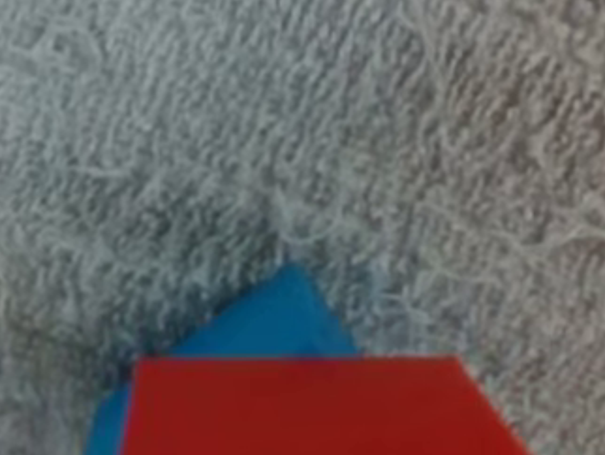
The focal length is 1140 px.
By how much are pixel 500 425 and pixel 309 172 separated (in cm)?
6.6

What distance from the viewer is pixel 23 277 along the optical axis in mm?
172

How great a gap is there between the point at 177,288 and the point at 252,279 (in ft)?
0.038

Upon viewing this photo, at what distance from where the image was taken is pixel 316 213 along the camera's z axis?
0.572 ft

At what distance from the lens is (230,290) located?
0.176m

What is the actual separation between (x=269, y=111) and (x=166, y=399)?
6.1cm

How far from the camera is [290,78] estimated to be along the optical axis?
0.553ft

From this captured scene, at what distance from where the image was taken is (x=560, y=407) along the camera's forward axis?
18.7cm

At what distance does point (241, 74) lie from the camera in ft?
0.549

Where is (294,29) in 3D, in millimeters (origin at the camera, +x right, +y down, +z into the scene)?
(-1, -28, 167)

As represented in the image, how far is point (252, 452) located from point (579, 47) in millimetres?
92

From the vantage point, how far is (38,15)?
6.38 inches

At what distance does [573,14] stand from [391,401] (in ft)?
0.246

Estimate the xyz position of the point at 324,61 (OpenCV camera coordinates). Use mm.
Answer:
(3, -24, 168)

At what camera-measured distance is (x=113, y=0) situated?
163mm

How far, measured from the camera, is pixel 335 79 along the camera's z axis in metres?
0.169

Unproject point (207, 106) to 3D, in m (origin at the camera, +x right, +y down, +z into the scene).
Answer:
(-0.014, -0.018, 0.168)
